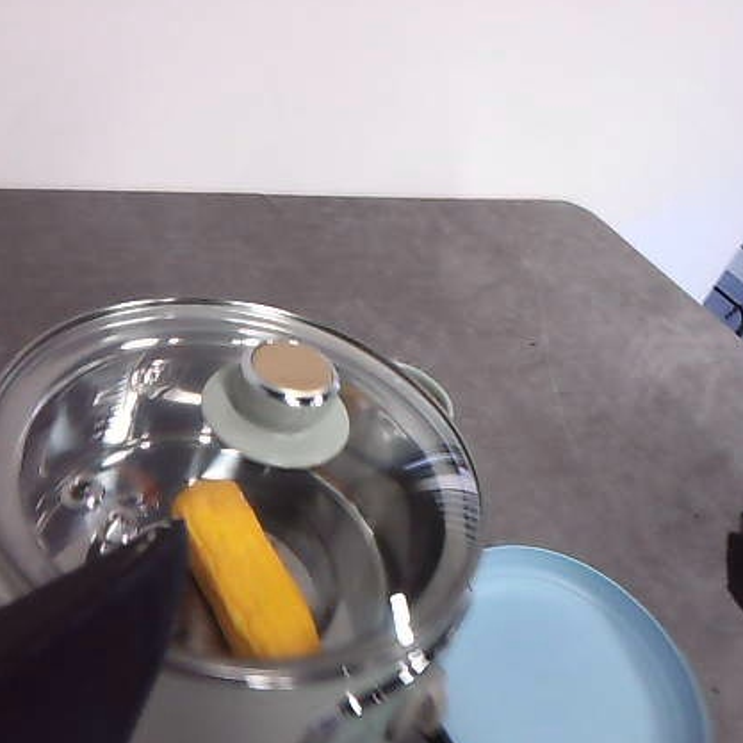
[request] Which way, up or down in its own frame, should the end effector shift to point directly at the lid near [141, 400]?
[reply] down
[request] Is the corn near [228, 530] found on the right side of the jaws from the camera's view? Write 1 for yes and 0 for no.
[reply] 0
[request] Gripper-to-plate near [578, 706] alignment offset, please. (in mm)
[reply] right 75 and down 310
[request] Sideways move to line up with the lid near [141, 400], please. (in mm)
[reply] left 172
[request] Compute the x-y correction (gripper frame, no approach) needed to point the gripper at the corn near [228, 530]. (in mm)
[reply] left 113 and down 136
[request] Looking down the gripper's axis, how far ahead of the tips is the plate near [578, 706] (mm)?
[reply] 301
